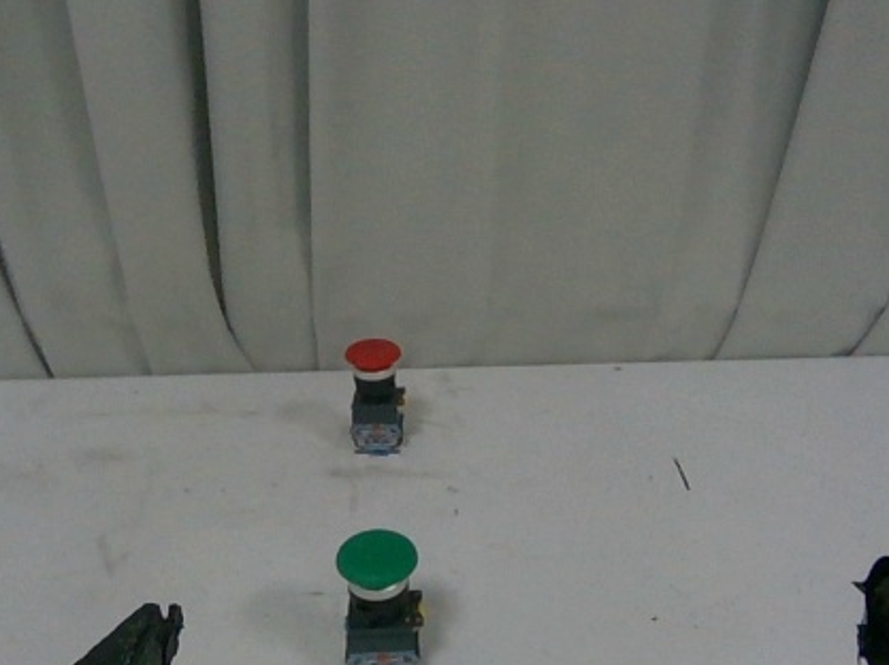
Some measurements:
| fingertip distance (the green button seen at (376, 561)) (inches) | 11.6 |
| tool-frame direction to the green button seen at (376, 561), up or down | down |
